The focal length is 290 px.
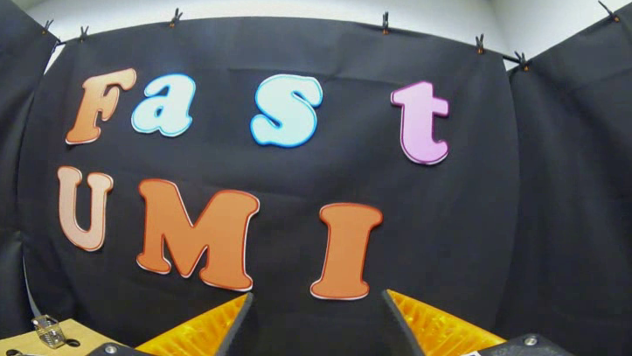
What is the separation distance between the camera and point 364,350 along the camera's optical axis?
0.566 meters

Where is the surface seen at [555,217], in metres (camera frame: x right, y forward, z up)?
(0.632, 0.557, -0.103)

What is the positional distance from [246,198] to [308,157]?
0.171 m

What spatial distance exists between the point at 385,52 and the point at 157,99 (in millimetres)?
600

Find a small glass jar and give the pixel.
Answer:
(49, 331)

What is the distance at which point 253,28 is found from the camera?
2.169ft

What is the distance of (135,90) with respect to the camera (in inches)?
25.47

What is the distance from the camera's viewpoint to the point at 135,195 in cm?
63.5

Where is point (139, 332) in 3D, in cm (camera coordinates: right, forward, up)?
(-50.3, 58.7, -49.2)

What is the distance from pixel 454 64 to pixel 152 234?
949 mm

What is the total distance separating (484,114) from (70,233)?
1.268 meters

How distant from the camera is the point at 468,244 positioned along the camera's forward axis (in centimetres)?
63.8

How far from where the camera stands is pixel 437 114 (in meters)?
0.662

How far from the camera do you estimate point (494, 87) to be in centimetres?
67.4

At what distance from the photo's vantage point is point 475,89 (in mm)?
681
